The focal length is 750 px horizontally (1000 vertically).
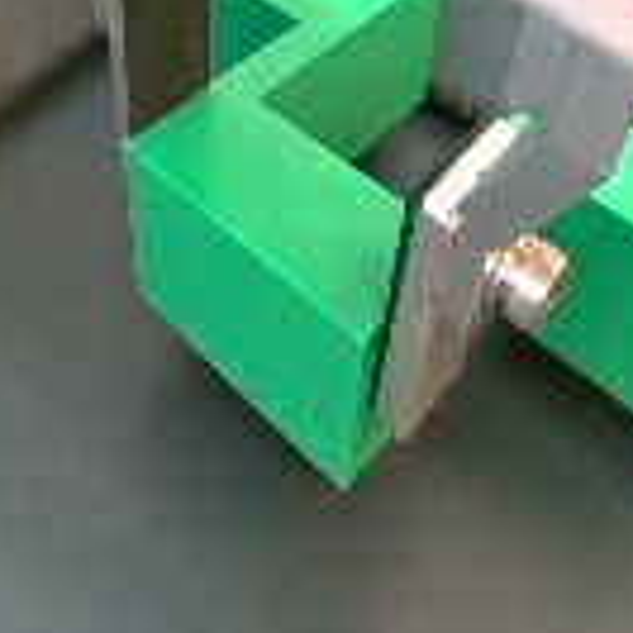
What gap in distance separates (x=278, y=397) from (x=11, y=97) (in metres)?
0.125

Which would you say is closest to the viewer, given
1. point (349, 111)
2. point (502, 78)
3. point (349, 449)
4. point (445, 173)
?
point (445, 173)

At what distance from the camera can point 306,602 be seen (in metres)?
0.144

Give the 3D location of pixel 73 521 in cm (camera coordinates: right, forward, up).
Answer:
(-5.0, 14.8, -3.2)

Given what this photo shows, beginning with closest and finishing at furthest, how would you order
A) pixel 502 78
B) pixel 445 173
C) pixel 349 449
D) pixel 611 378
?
pixel 445 173 < pixel 349 449 < pixel 611 378 < pixel 502 78

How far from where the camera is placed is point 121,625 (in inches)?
5.36

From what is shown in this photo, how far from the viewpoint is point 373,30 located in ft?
0.681

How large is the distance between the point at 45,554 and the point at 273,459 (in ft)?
0.166

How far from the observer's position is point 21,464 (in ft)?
0.506

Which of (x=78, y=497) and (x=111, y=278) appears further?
(x=111, y=278)

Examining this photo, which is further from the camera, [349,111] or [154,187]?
[349,111]

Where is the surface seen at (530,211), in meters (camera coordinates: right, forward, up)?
(0.030, 0.111, 0.011)

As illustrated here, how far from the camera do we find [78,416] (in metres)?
0.163

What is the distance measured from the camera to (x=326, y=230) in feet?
0.498

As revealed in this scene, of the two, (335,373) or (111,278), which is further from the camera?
(111,278)

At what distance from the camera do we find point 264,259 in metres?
0.145

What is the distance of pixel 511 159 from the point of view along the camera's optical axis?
112 mm

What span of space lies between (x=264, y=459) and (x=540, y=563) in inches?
2.32

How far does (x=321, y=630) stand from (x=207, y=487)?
0.111 ft

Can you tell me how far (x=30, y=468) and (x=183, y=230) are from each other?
51 mm

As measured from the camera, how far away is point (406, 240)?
4.87 inches

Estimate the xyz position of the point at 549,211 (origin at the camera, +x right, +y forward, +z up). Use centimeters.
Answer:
(3.2, 11.0, 1.1)

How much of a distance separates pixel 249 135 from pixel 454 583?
0.084 m
